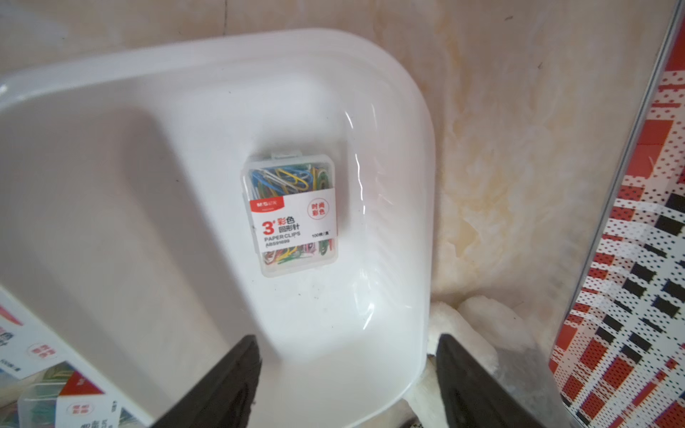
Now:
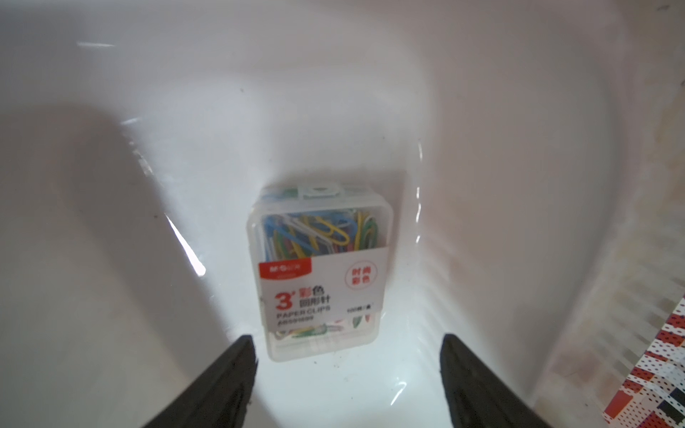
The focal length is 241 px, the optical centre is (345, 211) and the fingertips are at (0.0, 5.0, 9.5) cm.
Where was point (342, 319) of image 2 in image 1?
[310, 242]
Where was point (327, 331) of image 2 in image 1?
[301, 255]
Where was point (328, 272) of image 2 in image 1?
[295, 206]
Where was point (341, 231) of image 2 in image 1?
[303, 181]
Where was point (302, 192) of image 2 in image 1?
[273, 156]
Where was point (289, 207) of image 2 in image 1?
[266, 164]
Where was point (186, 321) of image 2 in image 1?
[200, 257]
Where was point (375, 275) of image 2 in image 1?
[327, 208]
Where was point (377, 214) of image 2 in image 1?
[326, 168]
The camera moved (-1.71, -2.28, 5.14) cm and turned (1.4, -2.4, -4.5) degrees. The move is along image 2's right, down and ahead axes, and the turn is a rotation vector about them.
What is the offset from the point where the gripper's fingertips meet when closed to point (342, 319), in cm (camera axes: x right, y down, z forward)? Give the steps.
Match in image 1: (310, 242)
Lens distortion: small
Without the rotation = (310, 242) rotated by (-1.4, 2.4, 4.5) degrees = (318, 245)
Shift in y = 245 - 319 = -74 px
Pixels from centre = 245 - 211 = 34 px
Depth = (focal length × move down - pixels from centre × move ahead) / shift = (241 × (-2.28) - 34 × 5.14) / (-74) = (-549.48 - 174.76) / (-74) = -724.24 / (-74) = 9.8 cm
Right of the camera ≈ -0.1 cm
Down from the camera ≈ 4.1 cm
From the fingertips = (right, down, depth) - fingertips = (-0.1, 4.1, 9.8) - (0.0, 5.0, 9.5) = (-0.1, -0.9, 0.3) cm
Between the fingers? maybe
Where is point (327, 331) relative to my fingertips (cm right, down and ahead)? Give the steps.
Match in image 1: (301, 255)
Lens distortion: small
Without the rotation = (301, 255) rotated by (-1.4, 2.4, 4.5) degrees = (308, 258)
Shift in y = 258 - 331 = -73 px
Pixels from centre = 258 - 211 = 47 px
Depth = (focal length × move down - pixels from centre × move ahead) / shift = (241 × (-2.28) - 47 × 5.14) / (-73) = (-549.48 - 241.58) / (-73) = -791.06 / (-73) = 10.8 cm
Right of the camera ≈ -0.8 cm
Down from the camera ≈ 5.1 cm
From the fingertips = (right, down, depth) - fingertips = (-0.8, 5.1, 10.8) - (0.0, 5.0, 9.5) = (-0.8, 0.1, 1.3) cm
Between the fingers? maybe
